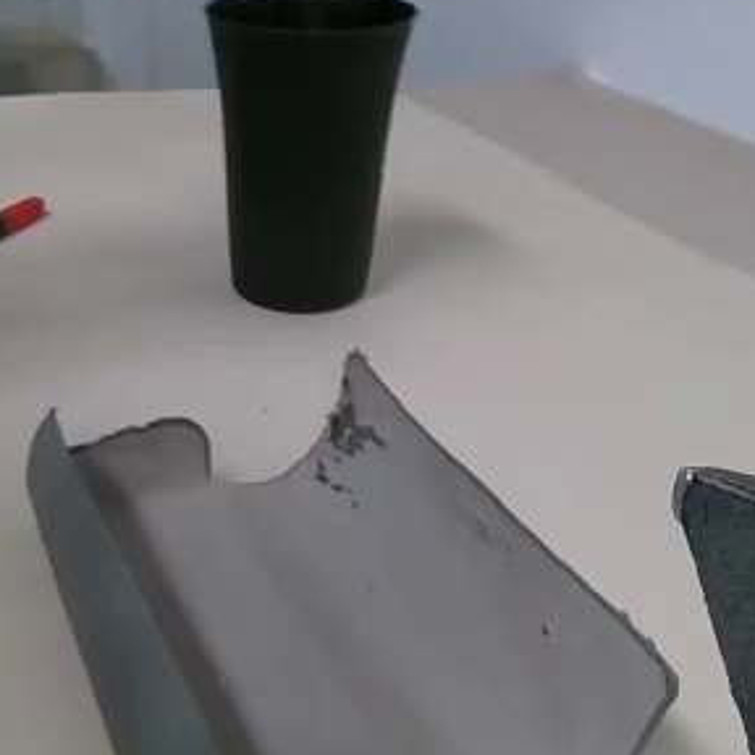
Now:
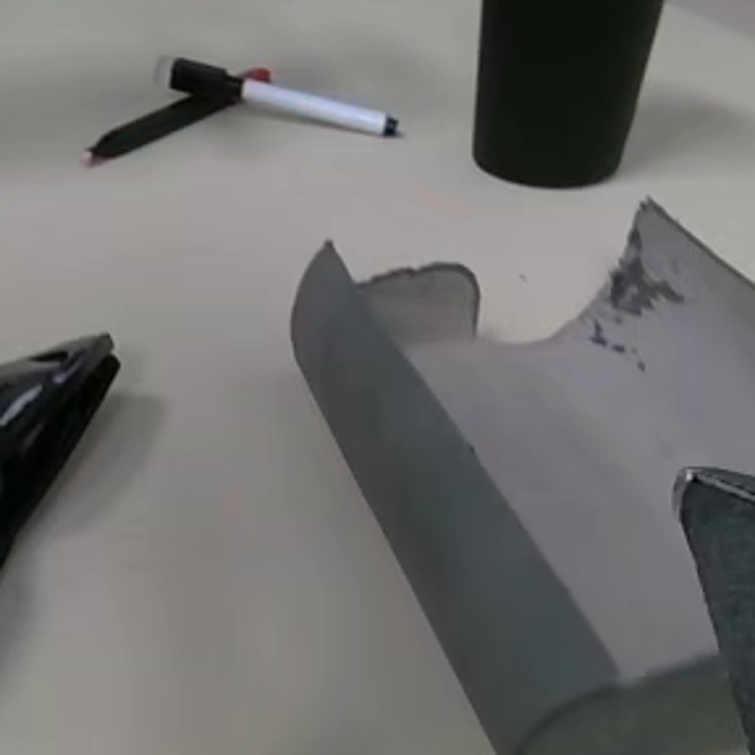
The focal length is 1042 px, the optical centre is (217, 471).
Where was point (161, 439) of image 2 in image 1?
out of view
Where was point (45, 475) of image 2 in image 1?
out of view
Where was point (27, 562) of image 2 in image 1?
out of view
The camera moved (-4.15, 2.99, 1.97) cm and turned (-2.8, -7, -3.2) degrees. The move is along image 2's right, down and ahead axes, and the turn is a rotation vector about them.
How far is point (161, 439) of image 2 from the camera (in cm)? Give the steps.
In image 1: out of view, so can't triangulate
Depth by eye ≈ 29.4 cm
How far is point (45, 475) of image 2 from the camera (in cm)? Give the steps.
In image 1: out of view, so can't triangulate
Depth by eye ≈ 26.1 cm
